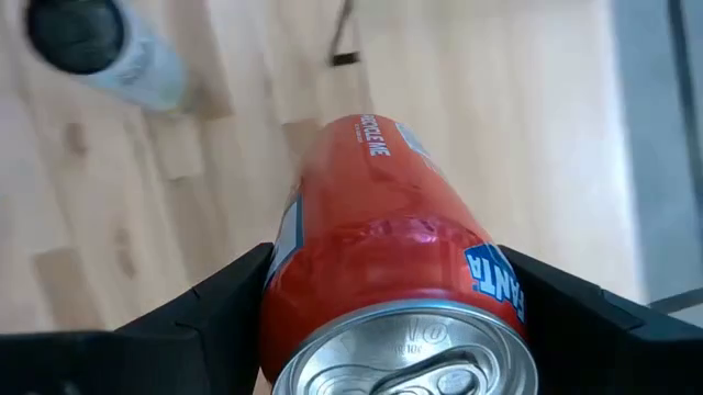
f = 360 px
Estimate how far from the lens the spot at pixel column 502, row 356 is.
Depth: 7.4cm.
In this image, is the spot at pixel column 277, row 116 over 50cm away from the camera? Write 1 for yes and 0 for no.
0
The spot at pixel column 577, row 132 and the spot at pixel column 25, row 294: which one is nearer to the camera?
the spot at pixel column 577, row 132
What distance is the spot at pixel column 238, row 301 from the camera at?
Estimated at 7.5cm.
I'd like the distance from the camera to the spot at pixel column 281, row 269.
It's about 7.9cm away.
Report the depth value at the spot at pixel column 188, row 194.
I'd estimate 36.4cm.
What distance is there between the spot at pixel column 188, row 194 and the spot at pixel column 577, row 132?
Roughly 35.7cm in a straight line.
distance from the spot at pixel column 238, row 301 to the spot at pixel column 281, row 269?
roughly 1.1cm
